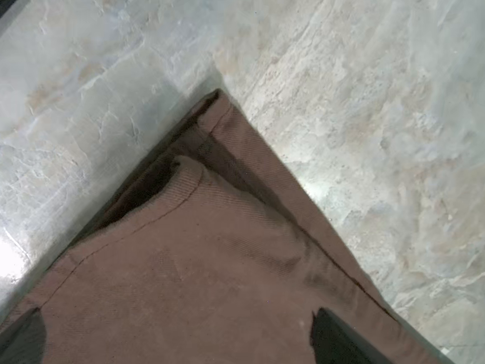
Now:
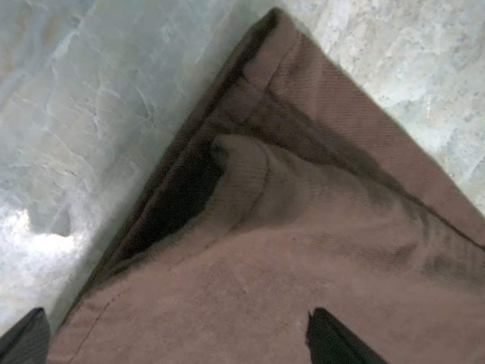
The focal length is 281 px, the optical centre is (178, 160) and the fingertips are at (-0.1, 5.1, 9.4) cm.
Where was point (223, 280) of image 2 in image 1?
[166, 265]
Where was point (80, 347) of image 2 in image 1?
[53, 294]
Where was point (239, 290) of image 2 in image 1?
[176, 277]
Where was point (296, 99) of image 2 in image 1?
[227, 144]
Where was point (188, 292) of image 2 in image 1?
[139, 270]
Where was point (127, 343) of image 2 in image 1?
[86, 304]
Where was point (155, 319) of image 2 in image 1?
[111, 288]
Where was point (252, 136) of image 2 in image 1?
[198, 161]
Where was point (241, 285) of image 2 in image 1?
[178, 272]
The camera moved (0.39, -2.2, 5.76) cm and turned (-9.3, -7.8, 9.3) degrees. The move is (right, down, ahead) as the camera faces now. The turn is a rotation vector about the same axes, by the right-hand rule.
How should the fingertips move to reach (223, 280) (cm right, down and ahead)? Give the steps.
Match in image 1: (166, 265)
Lens distortion: small
Corrected for the turn = (166, 265) rotated by (9.3, 7.8, -9.3) degrees = (217, 214)
Parallax in y = 214 - 280 = -66 px
Pixels from centre = 214 - 160 = 54 px
Depth = (focal length * move down - pixels from centre * move ahead) / parallax = (281 * (-2.2) - 54 * 5.76) / (-66) = (-618.2 - 311.04) / (-66) = -929.24 / (-66) = 14.1 cm
Right of the camera: about 2.3 cm
Down from the camera: about 5.6 cm
From the fingertips = (right, down, depth) - fingertips = (2.3, 5.6, 14.1) - (-0.1, 5.1, 9.4) = (2.4, 0.5, 4.7) cm
Between the fingers? no
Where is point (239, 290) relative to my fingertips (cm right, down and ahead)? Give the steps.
Match in image 1: (176, 277)
Lens distortion: small
Corrected for the turn = (176, 277) rotated by (9.3, 7.8, -9.3) degrees = (228, 223)
Parallax in y = 223 - 290 = -67 px
Pixels from centre = 223 - 160 = 63 px
Depth = (focal length * move down - pixels from centre * move ahead) / parallax = (281 * (-2.2) - 63 * 5.76) / (-67) = (-618.2 - 362.88) / (-67) = -981.08 / (-67) = 14.6 cm
Right of the camera: about 3.2 cm
Down from the camera: about 6.3 cm
From the fingertips = (right, down, depth) - fingertips = (3.2, 6.3, 14.6) - (-0.1, 5.1, 9.4) = (3.3, 1.2, 5.2) cm
Between the fingers? no
